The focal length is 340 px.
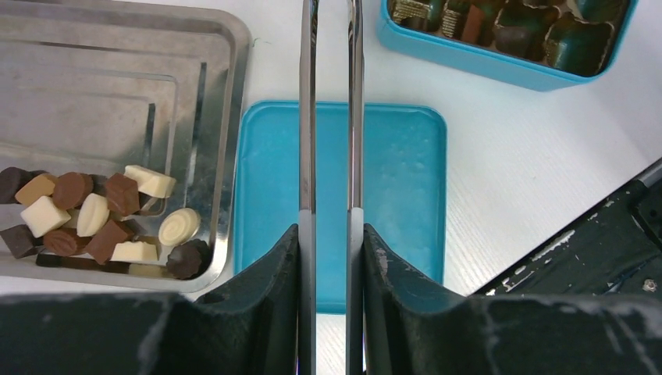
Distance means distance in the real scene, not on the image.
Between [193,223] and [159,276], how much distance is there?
0.057m

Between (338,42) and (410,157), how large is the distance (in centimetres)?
12.7

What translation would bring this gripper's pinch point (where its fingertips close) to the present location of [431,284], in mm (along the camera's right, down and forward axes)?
(25, 5, -66)

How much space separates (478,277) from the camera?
1.004 ft

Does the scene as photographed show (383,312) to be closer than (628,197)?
Yes

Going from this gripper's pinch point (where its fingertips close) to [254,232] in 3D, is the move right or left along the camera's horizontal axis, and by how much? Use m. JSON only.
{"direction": "left", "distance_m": 0.072}

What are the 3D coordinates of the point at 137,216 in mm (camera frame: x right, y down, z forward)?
(-184, 25, 309)

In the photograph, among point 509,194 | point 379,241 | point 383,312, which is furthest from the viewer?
point 509,194

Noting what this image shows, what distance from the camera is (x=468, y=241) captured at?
0.307 meters

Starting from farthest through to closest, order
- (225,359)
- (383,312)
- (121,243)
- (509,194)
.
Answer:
(509,194) → (121,243) → (383,312) → (225,359)

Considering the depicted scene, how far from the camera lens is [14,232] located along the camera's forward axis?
0.284 metres

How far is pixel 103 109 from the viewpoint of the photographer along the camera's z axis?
12.32 inches

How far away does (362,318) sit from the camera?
4.27 inches

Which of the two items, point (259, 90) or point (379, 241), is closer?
point (379, 241)

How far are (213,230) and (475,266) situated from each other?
241 mm

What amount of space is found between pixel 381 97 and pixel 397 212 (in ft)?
0.355

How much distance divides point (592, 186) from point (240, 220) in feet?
1.070

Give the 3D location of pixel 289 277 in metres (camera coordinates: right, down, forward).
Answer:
(-0.013, 0.024, 0.091)

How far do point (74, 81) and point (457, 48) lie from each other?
0.347 m

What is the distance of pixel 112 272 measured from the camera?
0.989ft

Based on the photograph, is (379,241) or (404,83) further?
(404,83)

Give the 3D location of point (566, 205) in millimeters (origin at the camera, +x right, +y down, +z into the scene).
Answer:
(212, 16, 309)

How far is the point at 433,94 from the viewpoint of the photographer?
0.314 m

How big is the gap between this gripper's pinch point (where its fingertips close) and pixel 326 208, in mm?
158

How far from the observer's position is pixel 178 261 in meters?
0.286

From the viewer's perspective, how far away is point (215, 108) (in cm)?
31.2

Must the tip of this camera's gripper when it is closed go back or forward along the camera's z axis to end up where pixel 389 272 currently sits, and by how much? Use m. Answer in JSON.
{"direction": "back", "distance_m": 0.058}
